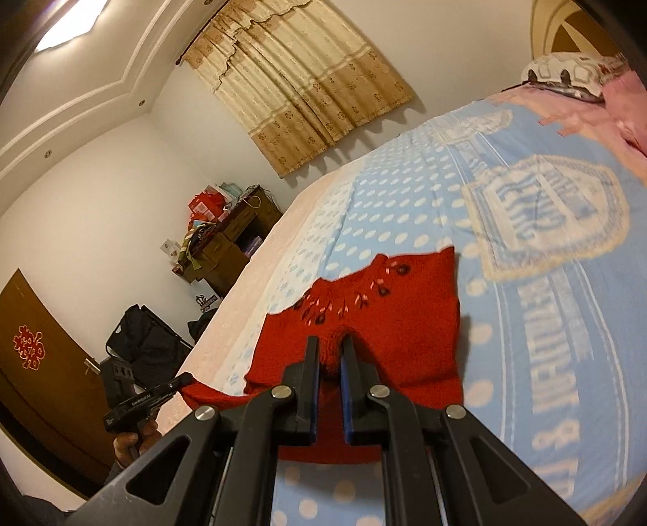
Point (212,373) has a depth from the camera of 58.6 centimeters.
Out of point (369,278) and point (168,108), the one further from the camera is point (168,108).
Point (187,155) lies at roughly 252.5 centimeters from the camera.
